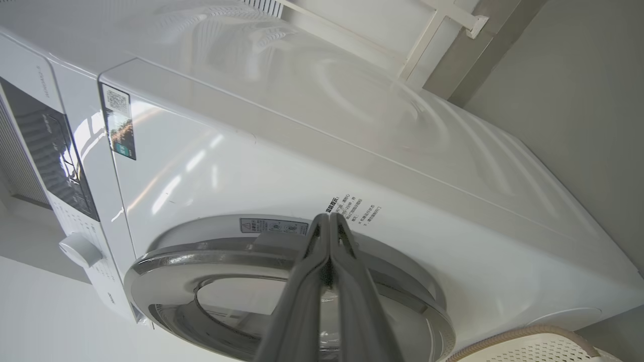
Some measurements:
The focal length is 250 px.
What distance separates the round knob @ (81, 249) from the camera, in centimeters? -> Depth: 33.2 cm.
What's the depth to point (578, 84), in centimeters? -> Point (578, 84) sits about 53.5 cm away.
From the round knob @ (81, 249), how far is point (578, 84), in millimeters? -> My estimate is 1012 mm.
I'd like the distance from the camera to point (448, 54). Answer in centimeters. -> The depth is 105.2 cm.
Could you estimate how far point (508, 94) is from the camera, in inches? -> Approximately 29.3 in.
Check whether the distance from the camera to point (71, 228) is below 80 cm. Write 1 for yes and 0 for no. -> 1
